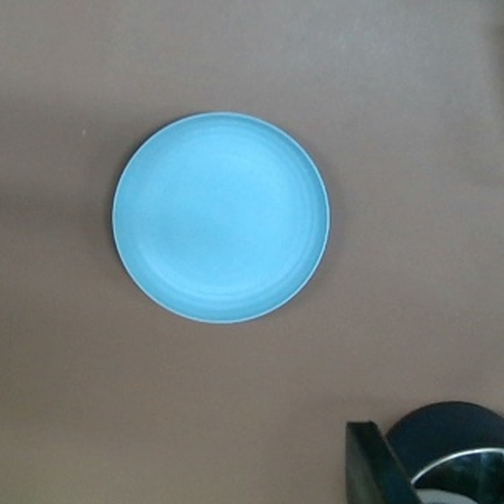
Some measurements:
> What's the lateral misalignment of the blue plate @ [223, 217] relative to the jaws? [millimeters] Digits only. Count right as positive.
+27
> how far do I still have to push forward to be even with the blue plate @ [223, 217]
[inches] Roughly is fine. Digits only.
16
